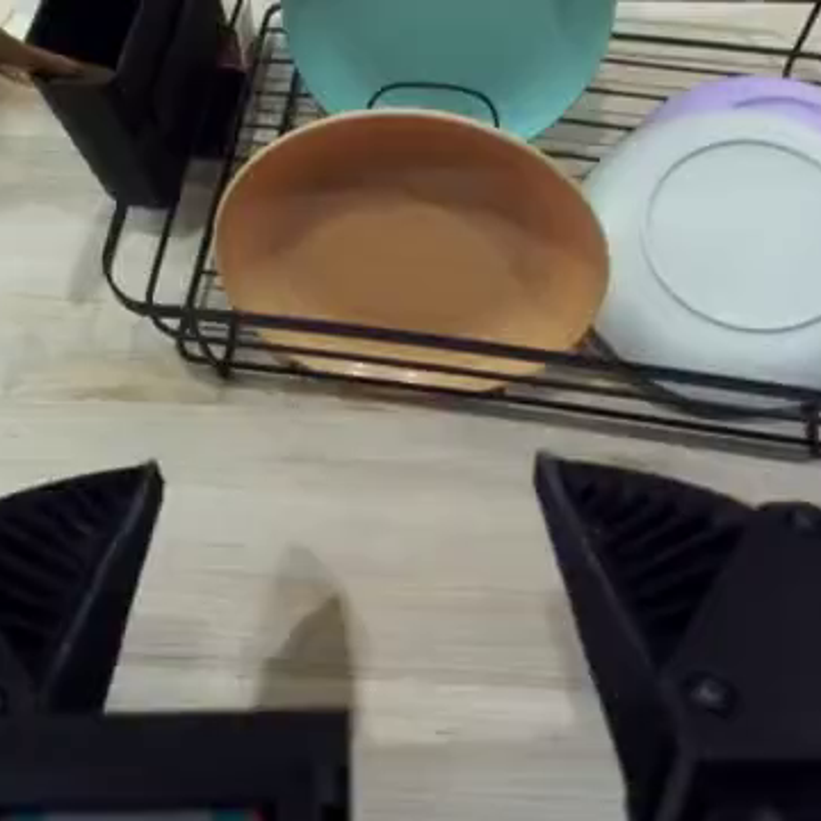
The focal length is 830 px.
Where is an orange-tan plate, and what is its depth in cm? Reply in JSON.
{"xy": [404, 224], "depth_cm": 38.0}
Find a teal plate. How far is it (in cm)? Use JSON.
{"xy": [491, 60], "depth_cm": 47.9}
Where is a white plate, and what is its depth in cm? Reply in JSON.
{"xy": [753, 226], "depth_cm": 42.9}
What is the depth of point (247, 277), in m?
0.404
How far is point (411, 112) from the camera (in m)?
0.310
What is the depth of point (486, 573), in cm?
41.5
